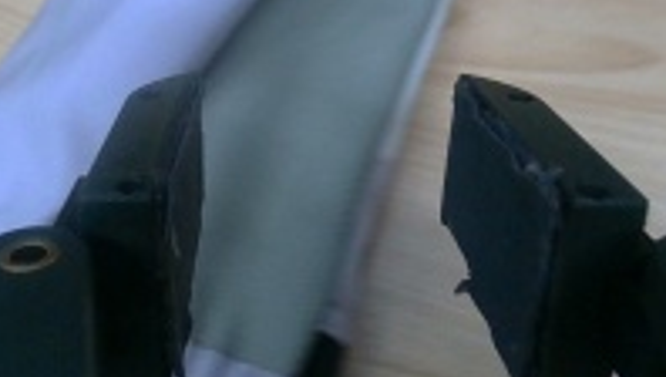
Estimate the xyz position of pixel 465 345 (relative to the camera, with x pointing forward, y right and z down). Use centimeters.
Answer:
(16.6, 2.8, 3.3)

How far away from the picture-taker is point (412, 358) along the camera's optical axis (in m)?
0.165

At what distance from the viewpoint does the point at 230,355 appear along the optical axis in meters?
0.125

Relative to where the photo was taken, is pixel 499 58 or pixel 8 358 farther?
pixel 499 58

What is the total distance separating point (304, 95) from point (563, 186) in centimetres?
9.0

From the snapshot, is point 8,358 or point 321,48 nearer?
point 8,358

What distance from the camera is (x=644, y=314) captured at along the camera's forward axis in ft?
0.248

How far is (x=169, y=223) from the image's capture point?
0.076 meters

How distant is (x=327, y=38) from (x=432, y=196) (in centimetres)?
4.6

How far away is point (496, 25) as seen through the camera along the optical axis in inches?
7.93

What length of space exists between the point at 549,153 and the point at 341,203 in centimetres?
7.0

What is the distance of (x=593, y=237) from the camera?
0.079 metres

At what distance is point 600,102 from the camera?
191mm

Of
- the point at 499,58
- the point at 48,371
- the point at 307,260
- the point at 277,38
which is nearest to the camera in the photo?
the point at 48,371

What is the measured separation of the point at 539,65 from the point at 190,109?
0.126m

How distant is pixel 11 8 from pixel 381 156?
0.413ft

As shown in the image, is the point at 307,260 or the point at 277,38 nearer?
the point at 307,260

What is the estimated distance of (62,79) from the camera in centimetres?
14.0

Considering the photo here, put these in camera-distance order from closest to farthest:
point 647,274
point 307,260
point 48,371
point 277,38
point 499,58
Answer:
point 48,371 < point 647,274 < point 307,260 < point 277,38 < point 499,58

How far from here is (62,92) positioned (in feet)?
0.452

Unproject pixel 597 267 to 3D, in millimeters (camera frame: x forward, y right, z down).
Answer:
(80, 27, 8)

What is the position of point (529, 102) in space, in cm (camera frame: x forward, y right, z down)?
(9.9, 2.6, -1.2)

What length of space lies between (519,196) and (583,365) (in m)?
0.019
